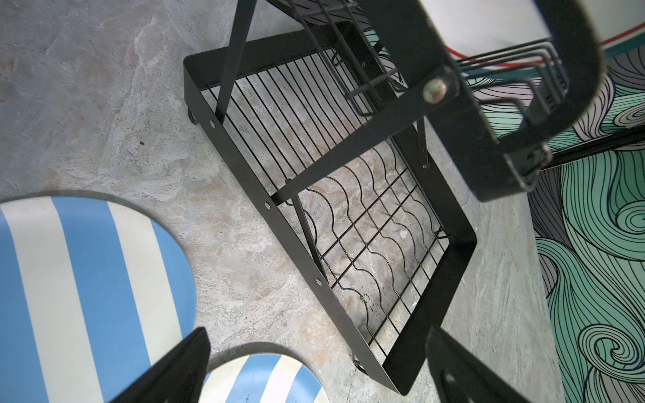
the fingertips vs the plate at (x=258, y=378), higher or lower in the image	higher
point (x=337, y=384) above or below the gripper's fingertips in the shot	below
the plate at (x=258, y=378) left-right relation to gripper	left
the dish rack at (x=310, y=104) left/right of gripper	left
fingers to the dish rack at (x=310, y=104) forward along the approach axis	31.5 centimetres
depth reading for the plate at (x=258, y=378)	24.8 centimetres
